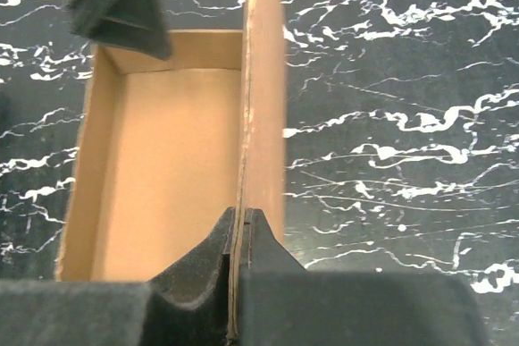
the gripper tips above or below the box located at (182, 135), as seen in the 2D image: Below.
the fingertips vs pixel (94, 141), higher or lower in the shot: Lower.
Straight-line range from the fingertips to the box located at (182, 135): 277 millimetres.
